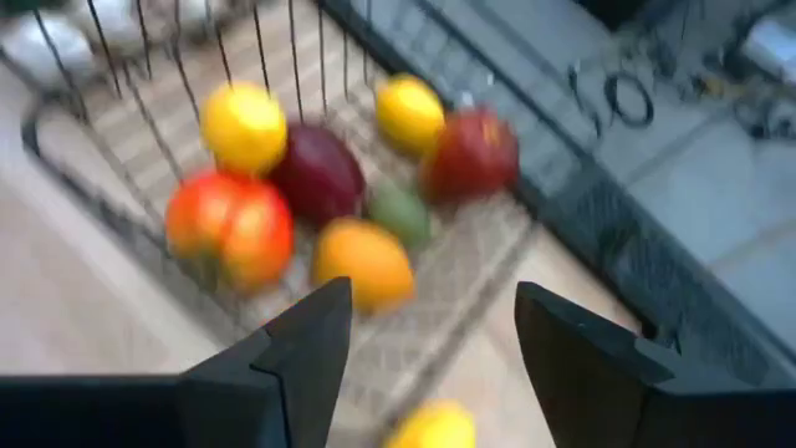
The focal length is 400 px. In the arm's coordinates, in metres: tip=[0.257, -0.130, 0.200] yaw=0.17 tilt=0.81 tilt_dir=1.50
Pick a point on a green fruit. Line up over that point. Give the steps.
Green fruit: pixel (396, 207)
Spot straight below the gripper: (345, 365)
Error right in the picture ≈ 0.025 m
Error up in the picture ≈ 0.108 m
Picture right, in the arm's axes = (cos(yaw), sin(yaw)) = (cos(0.17), sin(0.17)) = (0.986, 0.169)
Picture up, in the arm's axes = (-sin(yaw), cos(yaw)) = (-0.169, 0.986)
Move = error right × picture right + error up × picture up = 0.025 × (0.986, 0.169) + 0.108 × (-0.169, 0.986) = (0.006, 0.111) m
New position = tip + move = (0.257, -0.130) + (0.006, 0.111) = (0.263, -0.019) m
Length of the move = √(0.006² + 0.111²) = 0.111 m
Lined up before the move (within 0.02 m)? 0.111 ≥ 0.02, so no
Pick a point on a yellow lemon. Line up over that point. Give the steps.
Yellow lemon: pixel (244, 123)
Spot straight below the gripper: (345, 365)
Error right in the picture ≈ -0.077 m
Error up in the picture ≈ 0.114 m
Picture right, in the arm's axes = (cos(yaw), sin(yaw)) = (cos(0.17), sin(0.17)) = (0.986, 0.169)
Picture up, in the arm's axes = (-sin(yaw), cos(yaw)) = (-0.169, 0.986)
Move = error right × picture right + error up × picture up = -0.077 × (0.986, 0.169) + 0.114 × (-0.169, 0.986) = (-0.095, 0.099) m
New position = tip + move = (0.257, -0.130) + (-0.095, 0.099) = (0.162, -0.031) m
Length of the move = √((-0.095)² + 0.099²) = 0.137 m
Lined up before the move (within 0.02 m)? 0.137 ≥ 0.02, so no
